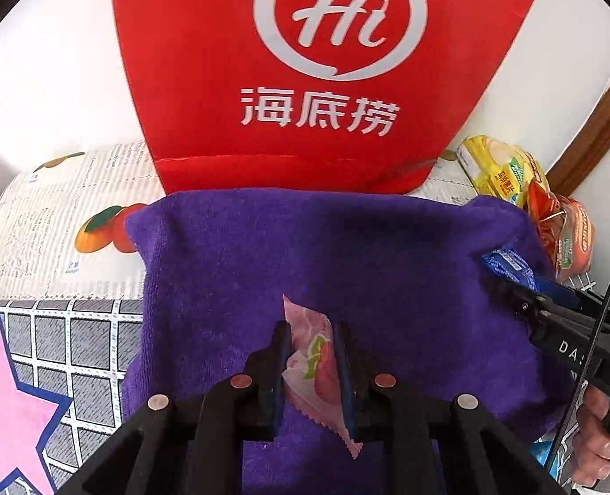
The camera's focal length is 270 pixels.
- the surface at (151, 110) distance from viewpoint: 12.8 centimeters.
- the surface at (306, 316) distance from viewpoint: 12.3 centimeters.
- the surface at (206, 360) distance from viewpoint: 14.0 centimeters.
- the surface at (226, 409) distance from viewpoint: 6.0 centimeters.
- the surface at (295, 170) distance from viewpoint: 18.9 centimeters.
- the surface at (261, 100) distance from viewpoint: 13.8 centimeters.
